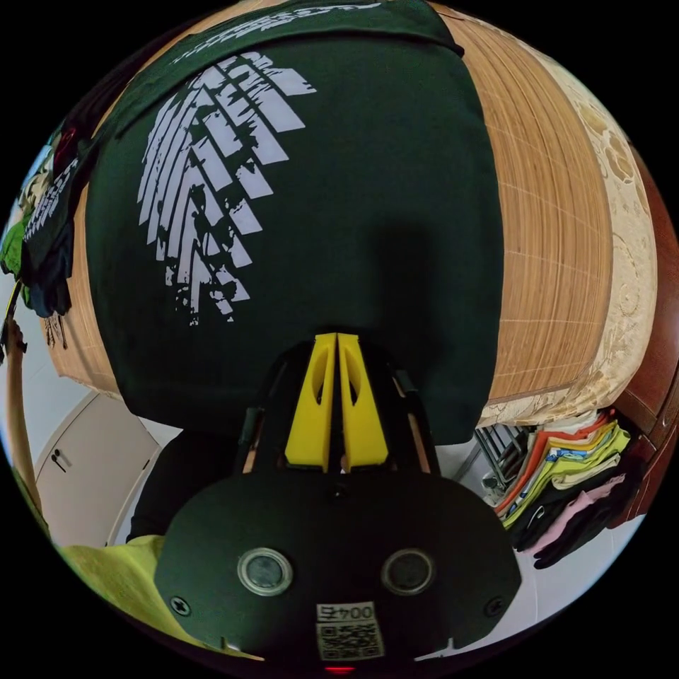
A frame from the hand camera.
**Question:** Tell me how far into the scene the dark green shirt located at (339, 176) sits, measured from the camera. Use a full sentence.
**Answer:** Measured from the camera, the dark green shirt located at (339, 176) is 11.1 centimeters away.

**Question:** Which one is deeper in the image, pixel (321, 264) or pixel (194, 353)? Use a full sentence.
**Answer:** Of the pair pixel (194, 353) and pixel (321, 264), the one farther out is pixel (194, 353).

**Question:** Please tell me the depth of pixel (281, 490) as seen from the camera. Tell me briefly.
**Answer:** The depth of pixel (281, 490) is 4.5 centimeters.

**Question:** Is pixel (172, 368) nearer than 8 centimeters to the camera or not?
**Answer:** Nope

**Question:** At what distance from the camera does pixel (400, 208) appear? Tell me briefly.
**Answer:** The camera's distance to pixel (400, 208) comes out to 11.9 centimeters.

**Question:** distance pixel (400, 208) and the dark green shirt located at (339, 176)
Reply in plain English.
**Answer:** Straight-line distance, pixel (400, 208) to the dark green shirt located at (339, 176): 5.0 centimeters.

**Question:** I need to know which of pixel (303, 225) and pixel (301, 320) is farther from the camera. Use a full sentence.
**Answer:** Given pixel (303, 225) and pixel (301, 320), the farther one from the lens is pixel (301, 320).

